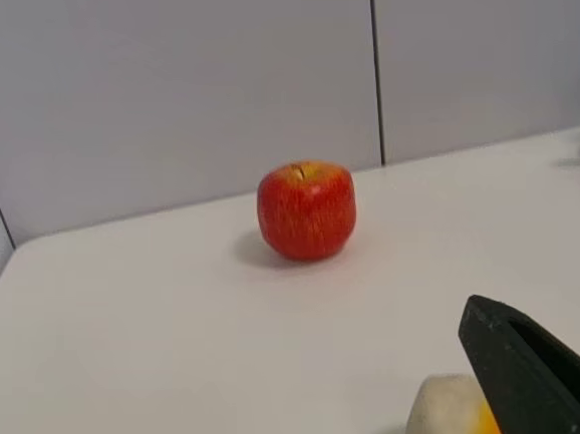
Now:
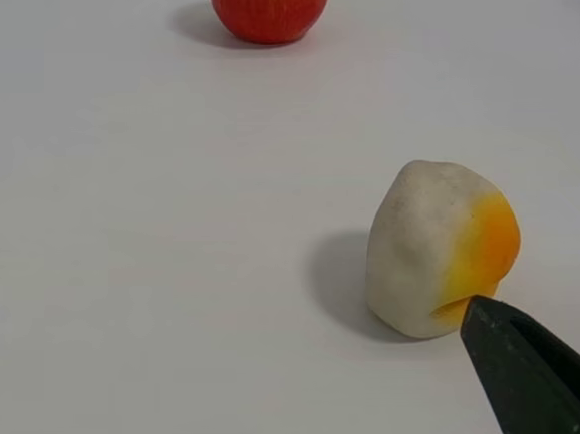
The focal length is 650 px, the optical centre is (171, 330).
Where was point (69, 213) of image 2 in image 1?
out of view
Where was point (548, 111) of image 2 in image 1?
[561, 287]
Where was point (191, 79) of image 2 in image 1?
[254, 302]
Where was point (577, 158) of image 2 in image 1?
out of view
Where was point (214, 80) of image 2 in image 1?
[273, 300]
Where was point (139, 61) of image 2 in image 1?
[211, 291]
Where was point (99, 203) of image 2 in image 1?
[194, 426]
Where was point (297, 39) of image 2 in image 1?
[337, 252]
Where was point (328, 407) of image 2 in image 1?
out of view
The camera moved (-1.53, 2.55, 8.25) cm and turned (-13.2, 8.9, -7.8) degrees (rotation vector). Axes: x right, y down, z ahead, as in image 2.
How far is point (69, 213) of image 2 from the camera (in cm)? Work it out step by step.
In image 1: out of view, so can't triangulate
Depth by eye ≈ 30.7 cm
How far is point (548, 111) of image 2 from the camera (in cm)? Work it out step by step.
In image 1: (561, 287)
Lens distortion: small
Without the rotation = (561, 287) rotated by (13.2, -8.9, 7.8) degrees = (456, 187)
Shift in x = 456 - 548 = -92 px
Pixels from centre = 456 - 171 = 285 px
Depth = (focal length × move right - pixels from centre × move ahead) / shift = (650 × (-1.53) - 285 × 8.25) / (-92) = (-994.5 - 2351.25) / (-92) = -3345.75 / (-92) = 36.4 cm
